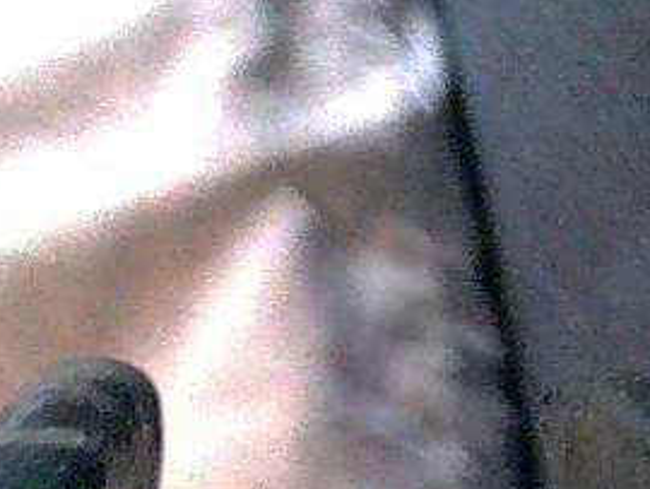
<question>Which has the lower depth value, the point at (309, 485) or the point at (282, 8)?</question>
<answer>point at (309, 485)</answer>
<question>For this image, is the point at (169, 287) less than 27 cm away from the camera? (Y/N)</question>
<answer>Y</answer>
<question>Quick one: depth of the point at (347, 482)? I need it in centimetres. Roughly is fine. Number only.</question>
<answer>18</answer>
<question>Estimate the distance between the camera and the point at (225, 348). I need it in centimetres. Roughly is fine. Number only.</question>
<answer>19</answer>
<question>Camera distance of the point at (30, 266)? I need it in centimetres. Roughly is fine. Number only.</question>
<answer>20</answer>
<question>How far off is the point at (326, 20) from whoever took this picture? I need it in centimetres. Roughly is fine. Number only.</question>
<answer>27</answer>
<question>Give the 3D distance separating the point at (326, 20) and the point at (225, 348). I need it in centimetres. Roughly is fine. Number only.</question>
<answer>11</answer>
